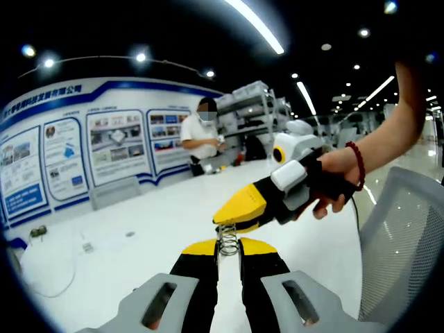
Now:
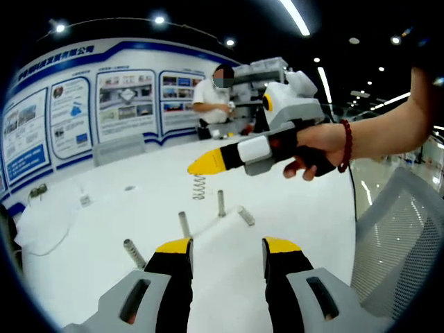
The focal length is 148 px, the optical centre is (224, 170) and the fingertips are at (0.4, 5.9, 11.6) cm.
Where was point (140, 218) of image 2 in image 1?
[144, 264]
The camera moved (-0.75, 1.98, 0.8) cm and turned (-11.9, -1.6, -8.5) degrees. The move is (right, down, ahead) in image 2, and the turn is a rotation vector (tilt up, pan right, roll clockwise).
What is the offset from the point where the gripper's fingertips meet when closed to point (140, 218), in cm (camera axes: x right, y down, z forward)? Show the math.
Same point in image 1: (144, 264)
Lens distortion: too large to triangulate
Estimated depth ~ 27.9 cm
Right of the camera ~ -19.0 cm
Down from the camera ~ 11.0 cm
From the fingertips = (right, down, depth) - fingertips = (-19.0, 11.0, 27.9) - (0.4, 5.9, 11.6) = (-19.4, 5.1, 16.3) cm
If I closed now, would that point be between the fingertips? no
